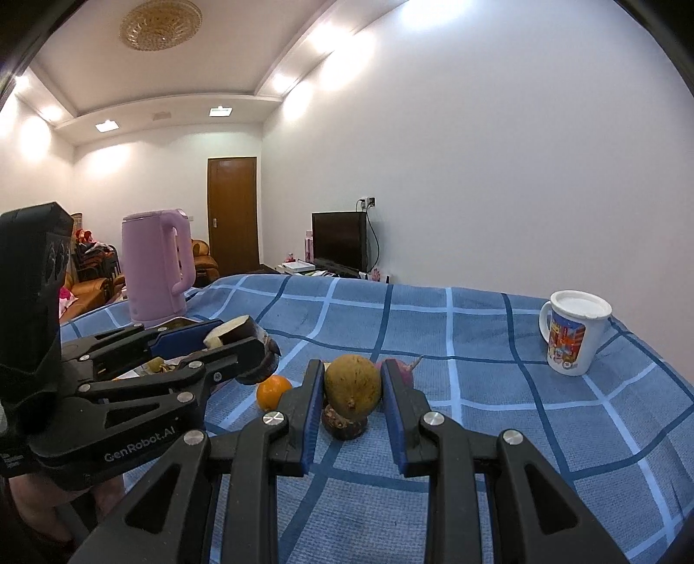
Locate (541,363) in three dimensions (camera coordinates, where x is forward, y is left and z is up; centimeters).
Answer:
(30.3, -27.4, -9.3)

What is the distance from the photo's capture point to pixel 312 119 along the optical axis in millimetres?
2386

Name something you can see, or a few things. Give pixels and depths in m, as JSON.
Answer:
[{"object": "cloth", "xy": [477, 391], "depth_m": 0.261}, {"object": "brown fruit", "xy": [352, 385], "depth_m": 0.105}]

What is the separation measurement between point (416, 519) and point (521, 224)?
1.278m

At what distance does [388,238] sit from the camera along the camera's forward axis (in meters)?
1.821

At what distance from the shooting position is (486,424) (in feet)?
0.688

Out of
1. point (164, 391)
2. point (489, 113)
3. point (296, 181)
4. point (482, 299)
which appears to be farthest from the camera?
point (296, 181)

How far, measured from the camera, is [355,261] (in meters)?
1.990

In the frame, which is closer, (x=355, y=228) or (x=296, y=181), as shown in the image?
(x=355, y=228)

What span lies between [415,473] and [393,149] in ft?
6.206

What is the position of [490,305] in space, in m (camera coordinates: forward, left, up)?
(0.396, -0.230, -0.011)

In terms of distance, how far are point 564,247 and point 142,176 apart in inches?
199.21

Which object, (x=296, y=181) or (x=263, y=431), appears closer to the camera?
(x=263, y=431)

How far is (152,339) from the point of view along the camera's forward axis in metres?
0.138

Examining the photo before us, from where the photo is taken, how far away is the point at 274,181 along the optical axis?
351.4 centimetres

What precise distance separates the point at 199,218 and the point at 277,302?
419.9 cm

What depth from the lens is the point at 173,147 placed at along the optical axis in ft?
10.210

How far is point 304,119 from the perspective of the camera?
2.533 meters
